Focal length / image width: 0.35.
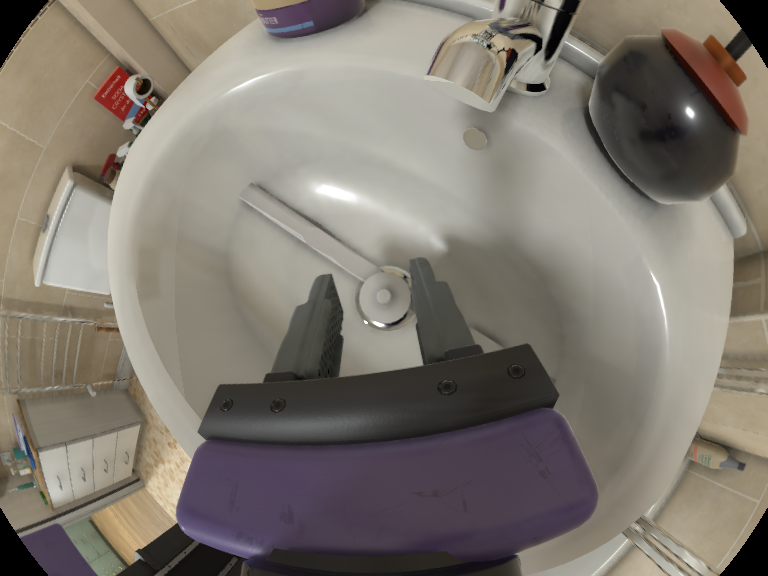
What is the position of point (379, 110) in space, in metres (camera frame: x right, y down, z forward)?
(-0.003, -0.132, 0.168)

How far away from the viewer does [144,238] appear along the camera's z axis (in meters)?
0.146

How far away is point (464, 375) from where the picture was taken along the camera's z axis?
0.061 m

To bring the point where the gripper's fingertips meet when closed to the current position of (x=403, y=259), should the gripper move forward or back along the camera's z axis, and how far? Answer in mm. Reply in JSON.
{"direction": "forward", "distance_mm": 82}

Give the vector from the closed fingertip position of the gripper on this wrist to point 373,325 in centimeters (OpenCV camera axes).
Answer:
(-0.4, 3.3, 7.7)

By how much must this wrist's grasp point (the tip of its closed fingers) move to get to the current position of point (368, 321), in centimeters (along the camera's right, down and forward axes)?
(-0.8, 3.0, 7.7)

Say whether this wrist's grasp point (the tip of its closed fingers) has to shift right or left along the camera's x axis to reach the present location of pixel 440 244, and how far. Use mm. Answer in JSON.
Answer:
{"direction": "right", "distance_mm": 55}

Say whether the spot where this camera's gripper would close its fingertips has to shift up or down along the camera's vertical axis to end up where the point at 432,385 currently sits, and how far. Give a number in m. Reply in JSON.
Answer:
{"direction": "down", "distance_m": 0.024}

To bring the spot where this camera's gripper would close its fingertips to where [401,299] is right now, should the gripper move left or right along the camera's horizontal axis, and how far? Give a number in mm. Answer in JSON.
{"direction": "right", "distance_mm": 20}

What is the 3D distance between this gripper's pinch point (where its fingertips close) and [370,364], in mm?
96

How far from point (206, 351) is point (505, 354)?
18.7 centimetres

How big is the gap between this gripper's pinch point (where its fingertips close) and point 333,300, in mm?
26

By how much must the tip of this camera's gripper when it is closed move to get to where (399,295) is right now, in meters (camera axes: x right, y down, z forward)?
(0.019, 0.007, 0.072)

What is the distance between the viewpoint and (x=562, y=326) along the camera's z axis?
18.4 cm

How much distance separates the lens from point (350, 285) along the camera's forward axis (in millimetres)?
237

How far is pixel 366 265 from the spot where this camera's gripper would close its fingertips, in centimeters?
8.4

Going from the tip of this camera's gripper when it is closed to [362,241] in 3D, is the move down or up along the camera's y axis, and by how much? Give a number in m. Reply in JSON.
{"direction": "up", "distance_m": 0.042}

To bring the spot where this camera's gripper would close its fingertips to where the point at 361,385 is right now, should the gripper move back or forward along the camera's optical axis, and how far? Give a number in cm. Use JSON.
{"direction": "back", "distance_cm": 9.0}

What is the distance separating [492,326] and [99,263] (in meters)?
1.233

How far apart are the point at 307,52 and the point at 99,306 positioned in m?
1.478
